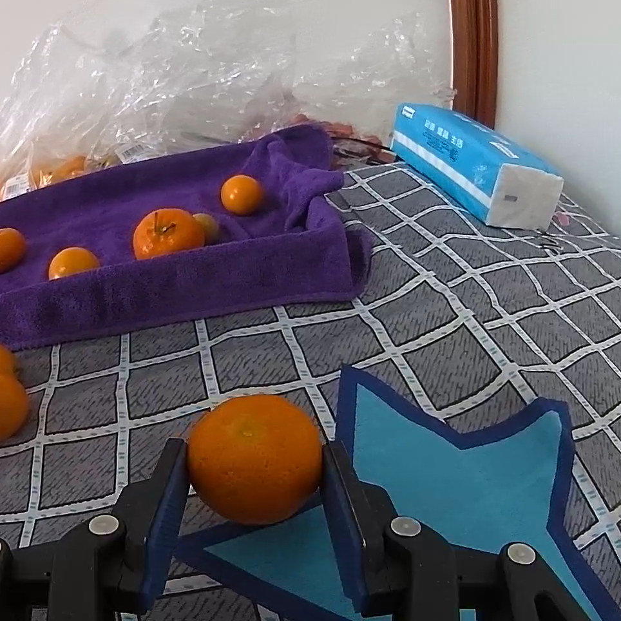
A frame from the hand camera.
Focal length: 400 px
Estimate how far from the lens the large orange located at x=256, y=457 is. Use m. About 0.100 m from the camera.
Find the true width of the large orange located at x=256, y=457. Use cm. Best guess: 3.7 cm.
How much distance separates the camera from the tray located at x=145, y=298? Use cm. It's about 19.9 cm away.
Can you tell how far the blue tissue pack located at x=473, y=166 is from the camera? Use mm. Close to 242 mm.
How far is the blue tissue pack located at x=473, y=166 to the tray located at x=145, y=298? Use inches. It comes to 9.9 in.
